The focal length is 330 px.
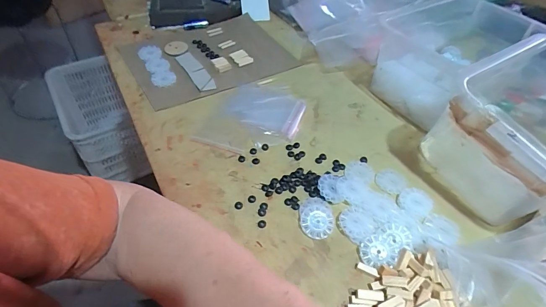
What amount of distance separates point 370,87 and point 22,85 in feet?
4.848

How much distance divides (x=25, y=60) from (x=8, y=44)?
0.092 meters

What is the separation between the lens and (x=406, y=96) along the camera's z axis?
1.839 ft

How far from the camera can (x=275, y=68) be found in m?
0.605

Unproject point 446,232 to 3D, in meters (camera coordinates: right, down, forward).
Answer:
(0.211, 0.096, 0.403)

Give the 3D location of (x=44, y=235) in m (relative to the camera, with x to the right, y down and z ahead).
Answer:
(-0.158, 0.057, 0.230)

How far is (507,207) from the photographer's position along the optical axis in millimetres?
421

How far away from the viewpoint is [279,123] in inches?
19.83

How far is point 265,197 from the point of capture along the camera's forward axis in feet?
1.383

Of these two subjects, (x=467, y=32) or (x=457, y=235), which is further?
(x=467, y=32)

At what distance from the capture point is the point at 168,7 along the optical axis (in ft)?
2.295

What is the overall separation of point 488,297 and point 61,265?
400 mm

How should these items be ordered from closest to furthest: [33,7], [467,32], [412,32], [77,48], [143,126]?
[143,126] → [412,32] → [467,32] → [33,7] → [77,48]

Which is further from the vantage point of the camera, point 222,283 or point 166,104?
point 166,104

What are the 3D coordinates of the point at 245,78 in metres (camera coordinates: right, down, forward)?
(-0.047, -0.132, 0.582)

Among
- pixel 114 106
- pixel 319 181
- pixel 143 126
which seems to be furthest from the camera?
pixel 114 106

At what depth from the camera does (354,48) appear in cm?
61.4

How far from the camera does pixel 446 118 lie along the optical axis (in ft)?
1.339

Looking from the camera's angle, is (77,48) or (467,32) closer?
(467,32)

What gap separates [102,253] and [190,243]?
0.082m

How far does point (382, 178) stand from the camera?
45.4 cm

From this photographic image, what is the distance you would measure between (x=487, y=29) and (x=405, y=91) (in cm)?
30.3

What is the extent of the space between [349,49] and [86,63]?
1.084 meters
